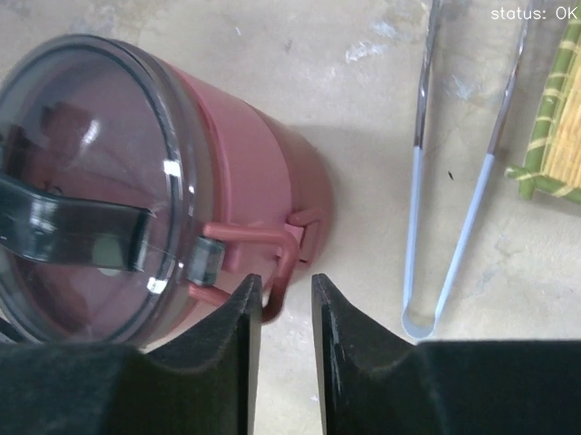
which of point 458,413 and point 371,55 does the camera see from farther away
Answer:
point 371,55
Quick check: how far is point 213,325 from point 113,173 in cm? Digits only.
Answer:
9.5
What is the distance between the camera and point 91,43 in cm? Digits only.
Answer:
16.0
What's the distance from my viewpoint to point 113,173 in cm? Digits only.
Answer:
16.1
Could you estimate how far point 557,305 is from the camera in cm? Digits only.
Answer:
25.0
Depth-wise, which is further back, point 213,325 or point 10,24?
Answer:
point 10,24
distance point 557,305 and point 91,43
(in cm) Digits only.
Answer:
29.7
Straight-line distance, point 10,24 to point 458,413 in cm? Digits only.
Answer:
62.8
